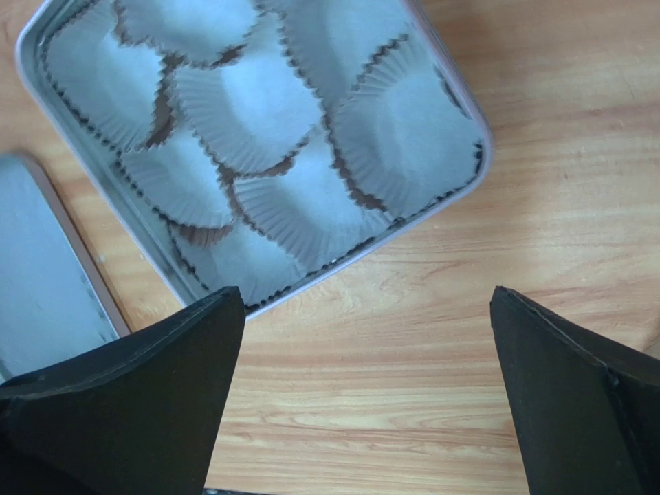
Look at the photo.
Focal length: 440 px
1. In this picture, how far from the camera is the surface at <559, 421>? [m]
0.091 meters.
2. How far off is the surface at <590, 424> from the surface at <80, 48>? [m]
0.289 meters.
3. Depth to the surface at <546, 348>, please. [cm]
9.8 centimeters.
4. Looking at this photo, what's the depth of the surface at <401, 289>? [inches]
10.5 inches.
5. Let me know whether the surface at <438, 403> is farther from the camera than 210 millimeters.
Yep.
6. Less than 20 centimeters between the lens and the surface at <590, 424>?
Yep.
